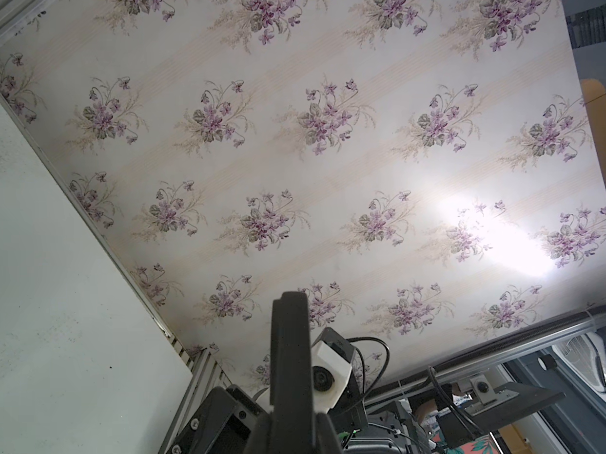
- Please give distance of the side wall at x=337, y=130 from the spot at x=151, y=109.
- 36.7 cm
- Please give distance of the spot at x=99, y=421 from the spot at x=3, y=181.
- 37.6 cm
- Please give distance of the spot at x=263, y=290 from the spot at x=195, y=310.
- 17.5 cm
- Please give distance of the spot at x=504, y=333 from the spot at x=61, y=403.
- 88.4 cm
- Identify the one closer to the camera: the spot at x=61, y=403 or the side wall at x=337, y=130.
- The spot at x=61, y=403
- Between the spot at x=3, y=181 and the spot at x=504, y=333, what's closest to the camera?
- The spot at x=3, y=181
